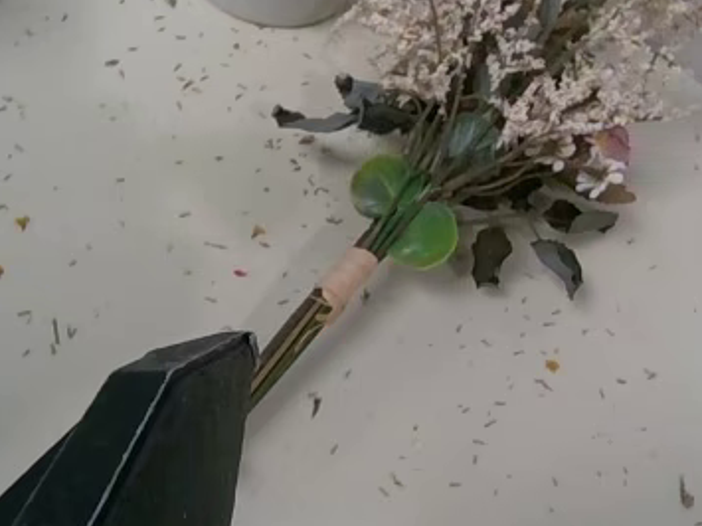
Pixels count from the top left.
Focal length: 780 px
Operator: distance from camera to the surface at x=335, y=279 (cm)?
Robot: ~27.0 cm.
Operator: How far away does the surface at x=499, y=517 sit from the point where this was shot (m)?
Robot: ~0.264 m.
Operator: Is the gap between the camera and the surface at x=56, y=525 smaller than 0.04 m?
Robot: Nope.
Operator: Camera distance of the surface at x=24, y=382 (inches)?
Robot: ~10.2 in.
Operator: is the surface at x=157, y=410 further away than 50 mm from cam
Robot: Yep.
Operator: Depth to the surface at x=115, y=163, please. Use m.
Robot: ~0.304 m.
